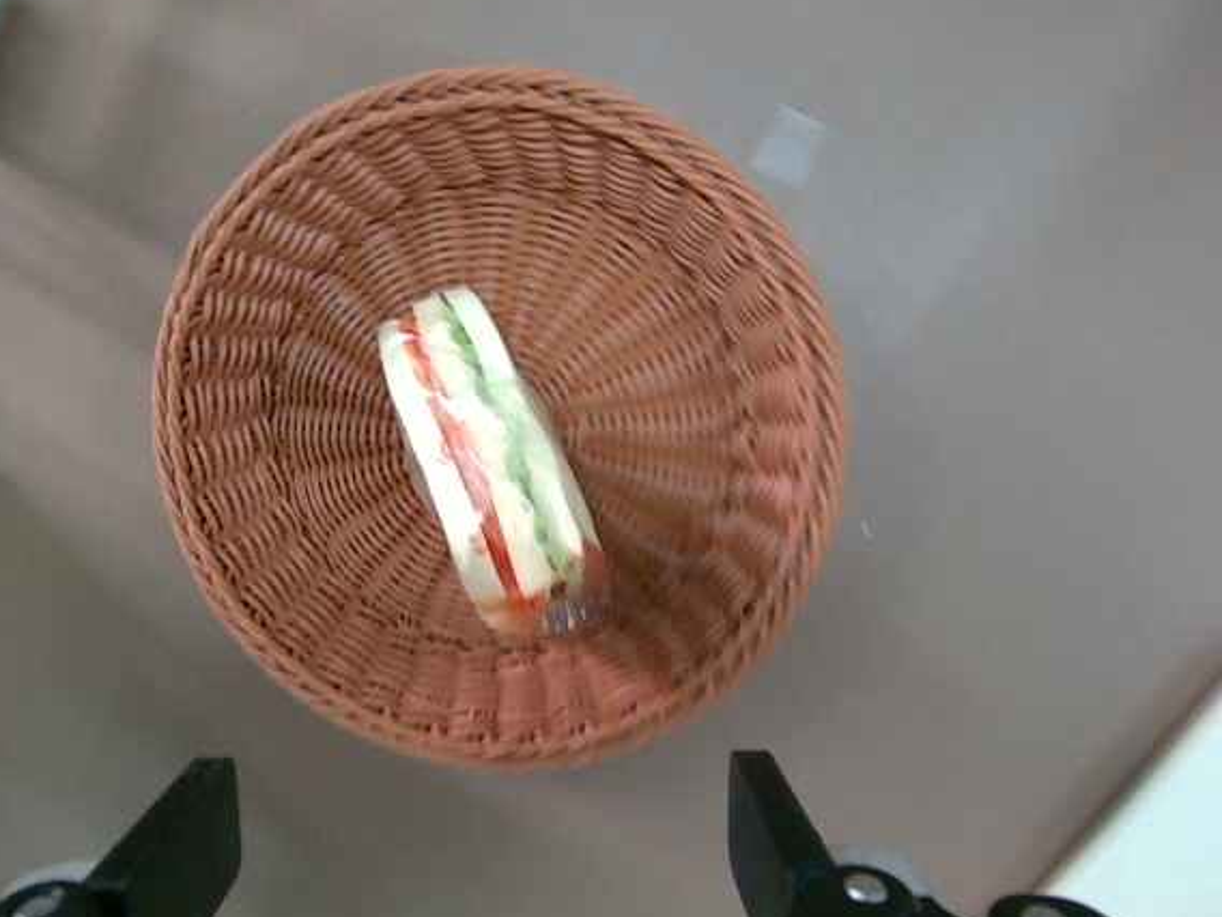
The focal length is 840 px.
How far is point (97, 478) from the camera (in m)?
0.432
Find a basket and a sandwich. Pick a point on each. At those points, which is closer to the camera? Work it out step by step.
Basket: at (706, 321), depth ~ 37.1 cm
Sandwich: at (489, 463), depth ~ 30.2 cm
Comparison: 30.2 < 37.1
Answer: sandwich
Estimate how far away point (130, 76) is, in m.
0.396
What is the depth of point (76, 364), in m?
0.423
